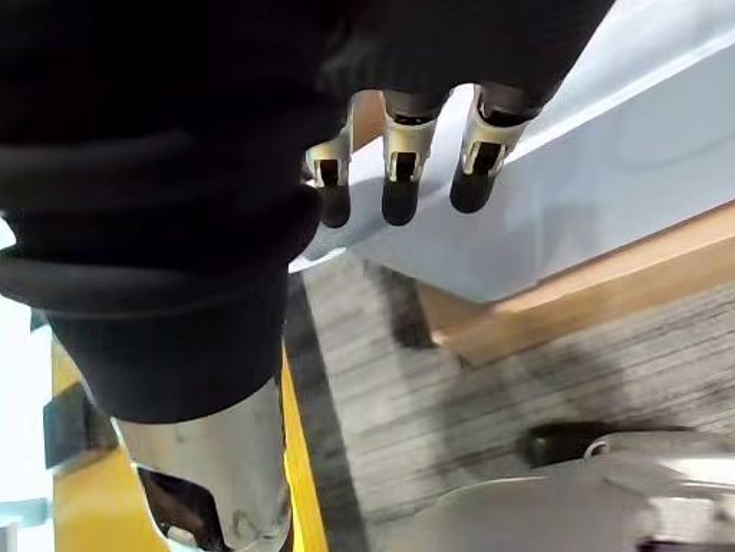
camera range to pixel <43, 502> (cm) = 91.9
pixel <597, 328> z-depth (cm) = 57.8
farther item, the white bin at <632, 128> vs pixel <62, 394> = pixel <62, 394>
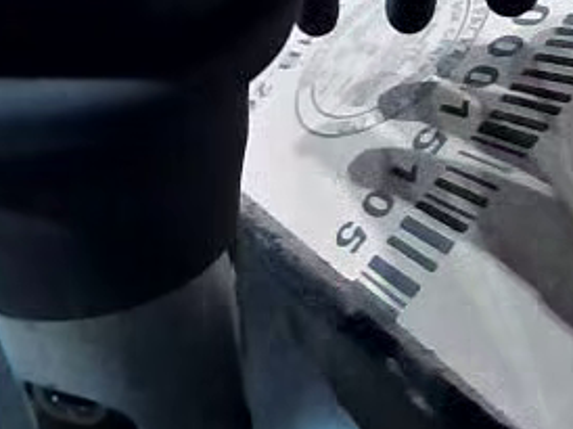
camera range to pixel <201, 360> (cm) = 6.7
pixel <212, 300> z-depth (cm) = 6.5
farther item, pixel <295, 170> vs pixel <201, 291> = pixel <295, 170>
